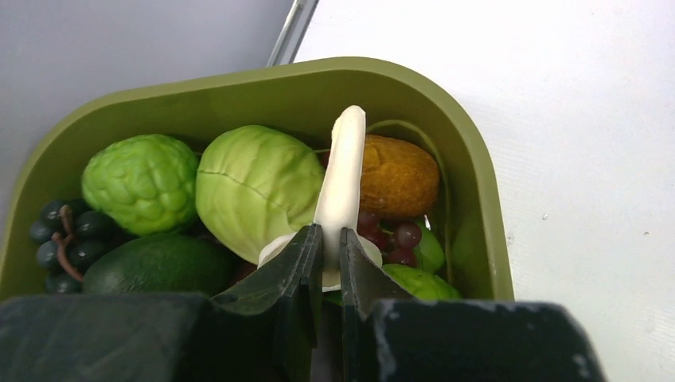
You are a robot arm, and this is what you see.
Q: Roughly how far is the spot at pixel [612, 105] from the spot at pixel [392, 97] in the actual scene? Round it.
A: approximately 25 centimetres
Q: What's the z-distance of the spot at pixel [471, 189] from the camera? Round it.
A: approximately 16 centimetres
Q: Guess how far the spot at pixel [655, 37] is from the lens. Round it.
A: approximately 31 centimetres
